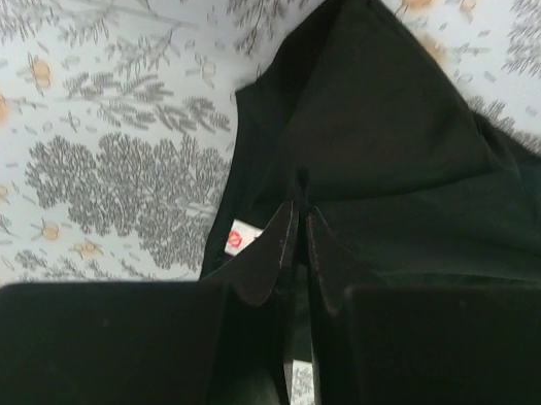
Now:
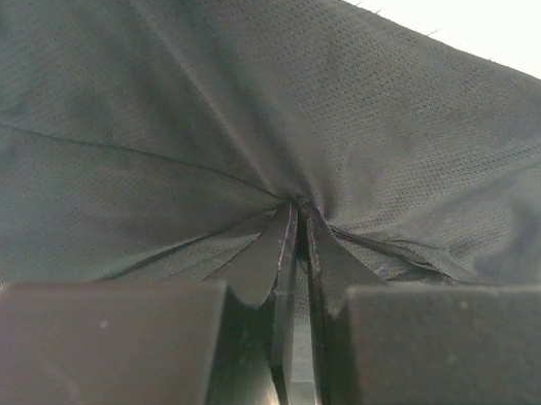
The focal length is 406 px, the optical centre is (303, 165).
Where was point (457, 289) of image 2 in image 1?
on the gripper
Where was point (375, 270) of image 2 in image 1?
on the gripper
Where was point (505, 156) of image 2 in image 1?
out of view
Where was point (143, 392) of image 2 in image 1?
on the gripper
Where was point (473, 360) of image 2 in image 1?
on the gripper
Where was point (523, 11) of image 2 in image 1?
out of view
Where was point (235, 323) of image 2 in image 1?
on the gripper
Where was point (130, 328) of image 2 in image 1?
on the gripper
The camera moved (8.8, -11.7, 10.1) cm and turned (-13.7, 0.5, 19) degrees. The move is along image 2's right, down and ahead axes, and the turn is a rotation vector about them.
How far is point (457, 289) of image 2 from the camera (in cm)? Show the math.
Same point in image 1: it moves with the camera, so can't triangulate
Depth by eye ≈ 3.4 cm
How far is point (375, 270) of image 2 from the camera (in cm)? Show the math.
Same point in image 1: it moves with the camera, so can't triangulate
Depth by eye ≈ 8.7 cm
